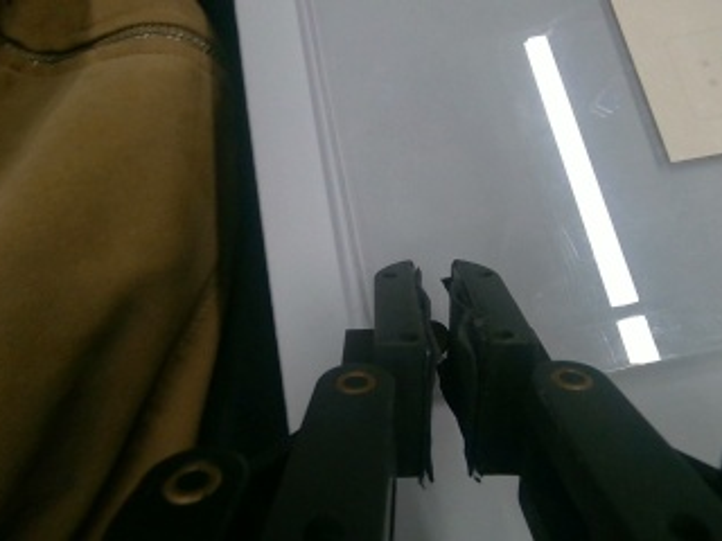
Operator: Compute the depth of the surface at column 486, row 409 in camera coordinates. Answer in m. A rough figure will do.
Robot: 0.08 m
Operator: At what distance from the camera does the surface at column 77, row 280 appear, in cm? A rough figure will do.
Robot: 15 cm
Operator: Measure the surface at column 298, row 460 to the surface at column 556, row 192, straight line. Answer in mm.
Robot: 154 mm
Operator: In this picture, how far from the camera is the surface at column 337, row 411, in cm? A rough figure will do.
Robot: 6 cm
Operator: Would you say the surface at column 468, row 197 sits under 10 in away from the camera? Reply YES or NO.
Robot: YES
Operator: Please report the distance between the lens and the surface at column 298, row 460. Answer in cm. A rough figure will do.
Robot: 6 cm
